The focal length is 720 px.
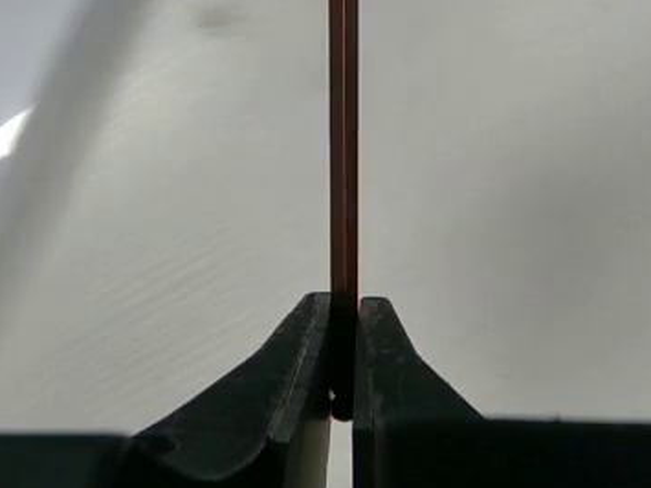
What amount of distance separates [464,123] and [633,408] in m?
0.137

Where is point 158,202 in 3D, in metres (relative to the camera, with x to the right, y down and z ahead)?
(-0.062, -0.016, 0.273)

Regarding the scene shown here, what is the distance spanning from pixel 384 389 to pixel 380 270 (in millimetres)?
185

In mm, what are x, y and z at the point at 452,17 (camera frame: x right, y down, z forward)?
(46, -83, 258)

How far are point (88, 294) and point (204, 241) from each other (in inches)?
1.94

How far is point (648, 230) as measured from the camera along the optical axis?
0.895 feet

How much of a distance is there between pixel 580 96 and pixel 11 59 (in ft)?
0.681

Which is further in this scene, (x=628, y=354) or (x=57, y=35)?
(x=628, y=354)

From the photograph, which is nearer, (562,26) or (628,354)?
(562,26)

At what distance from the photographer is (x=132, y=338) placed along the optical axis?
0.933 feet

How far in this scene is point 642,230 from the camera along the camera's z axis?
0.895 feet

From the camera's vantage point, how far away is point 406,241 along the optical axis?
0.275m

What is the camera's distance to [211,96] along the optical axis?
265 mm

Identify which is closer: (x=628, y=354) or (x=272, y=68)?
(x=272, y=68)

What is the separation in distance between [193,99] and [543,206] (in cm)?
13.8

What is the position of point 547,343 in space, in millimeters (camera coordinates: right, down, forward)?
(89, 40, 283)

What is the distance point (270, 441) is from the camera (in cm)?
7.9

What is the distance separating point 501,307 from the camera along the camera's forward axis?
280 millimetres

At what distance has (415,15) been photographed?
0.846 feet

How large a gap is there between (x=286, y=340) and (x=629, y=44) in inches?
8.08

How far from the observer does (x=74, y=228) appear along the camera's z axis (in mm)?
276
